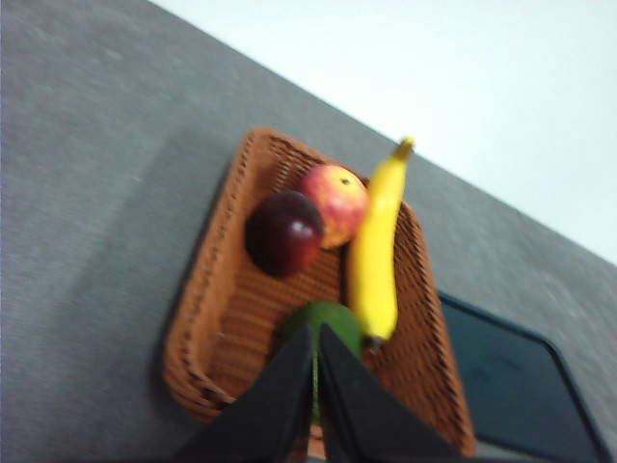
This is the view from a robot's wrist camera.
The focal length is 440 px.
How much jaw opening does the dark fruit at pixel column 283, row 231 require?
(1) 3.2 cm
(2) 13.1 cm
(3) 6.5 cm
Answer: 3
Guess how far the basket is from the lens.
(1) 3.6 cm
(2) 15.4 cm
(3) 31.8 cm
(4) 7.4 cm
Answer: 3
